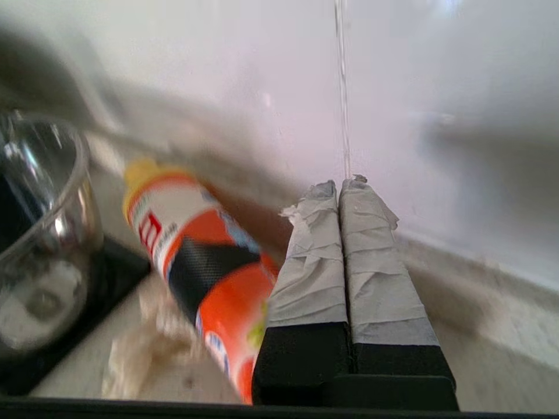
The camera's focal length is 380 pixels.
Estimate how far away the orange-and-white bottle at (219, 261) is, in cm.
19.8
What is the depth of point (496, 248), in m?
0.170
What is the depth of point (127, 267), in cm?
25.3
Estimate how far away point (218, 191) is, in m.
0.266
